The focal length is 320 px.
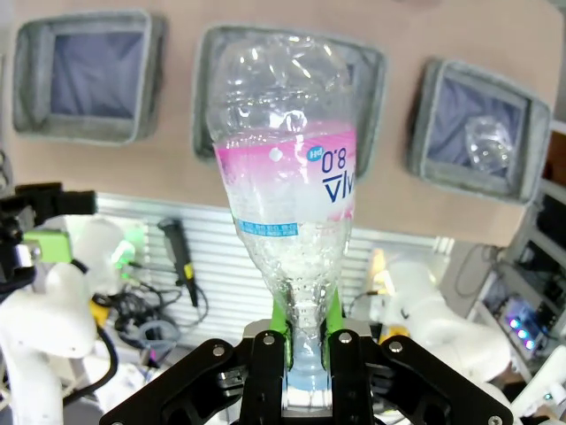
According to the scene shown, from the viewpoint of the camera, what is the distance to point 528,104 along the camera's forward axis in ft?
1.59

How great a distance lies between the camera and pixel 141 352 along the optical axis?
0.94 m

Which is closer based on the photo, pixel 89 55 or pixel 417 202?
pixel 89 55

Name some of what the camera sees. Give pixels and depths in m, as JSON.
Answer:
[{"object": "pink-label bottle", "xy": [287, 177], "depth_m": 0.093}]

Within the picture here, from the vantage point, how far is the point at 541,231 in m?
1.37

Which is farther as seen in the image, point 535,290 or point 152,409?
point 535,290

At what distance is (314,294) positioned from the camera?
0.11 meters

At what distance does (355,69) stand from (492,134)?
1.003 feet

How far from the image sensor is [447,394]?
3.01 inches

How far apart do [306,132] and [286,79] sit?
1.9 cm

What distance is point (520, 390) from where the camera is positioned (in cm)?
141.0

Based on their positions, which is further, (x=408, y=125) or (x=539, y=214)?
(x=539, y=214)

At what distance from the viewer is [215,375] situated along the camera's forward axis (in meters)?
0.10

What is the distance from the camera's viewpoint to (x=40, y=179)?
566 millimetres

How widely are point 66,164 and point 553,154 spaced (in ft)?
7.18

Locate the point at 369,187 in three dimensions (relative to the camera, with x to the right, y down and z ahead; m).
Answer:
(0.169, -0.065, 0.589)

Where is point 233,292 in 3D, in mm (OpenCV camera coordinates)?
(-122, 190, 858)

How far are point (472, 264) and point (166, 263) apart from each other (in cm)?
173.2
